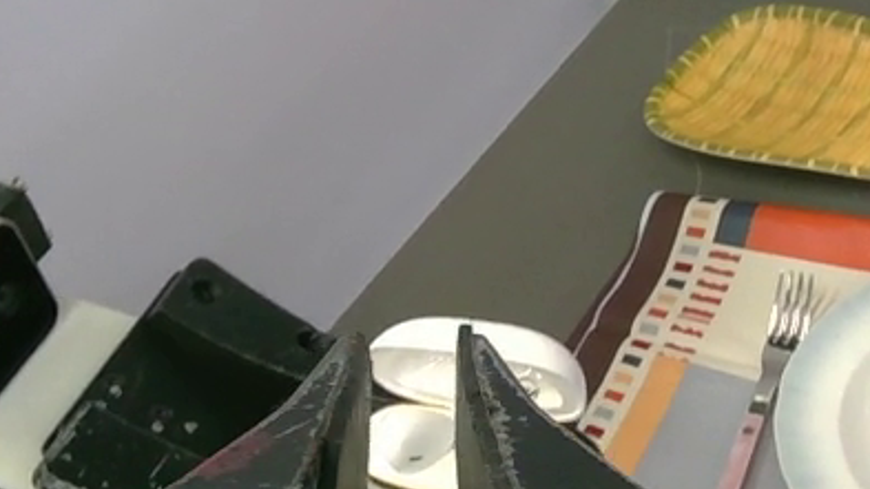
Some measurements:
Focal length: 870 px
How far must the jaws travel forward to reach the level of the white charging case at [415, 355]? (Unit: centimeters) Reply in plain English. Along where the gripper points, the separation between its tips and the white charging case is 2.8 centimeters.
